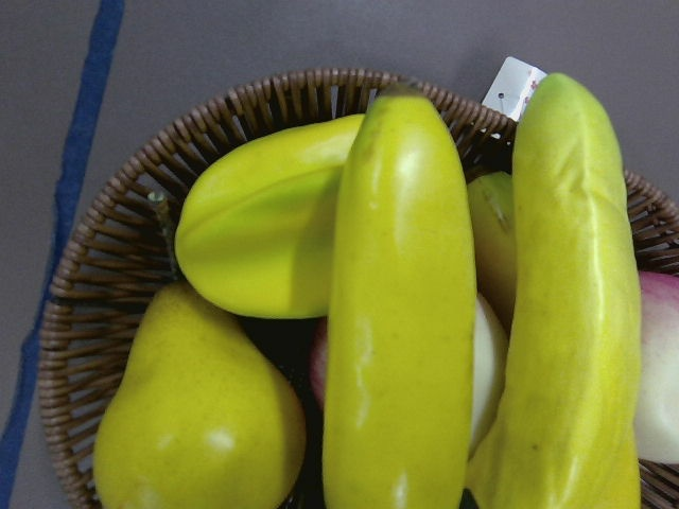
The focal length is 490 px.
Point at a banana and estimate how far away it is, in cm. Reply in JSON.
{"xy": [389, 172], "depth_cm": 12.4}
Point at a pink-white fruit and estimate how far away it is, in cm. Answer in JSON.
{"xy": [656, 423], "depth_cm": 18.8}
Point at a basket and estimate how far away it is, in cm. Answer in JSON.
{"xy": [114, 265], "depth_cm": 18.1}
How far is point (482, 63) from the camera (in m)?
0.238
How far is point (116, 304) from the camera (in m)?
0.188
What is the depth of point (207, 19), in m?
0.209
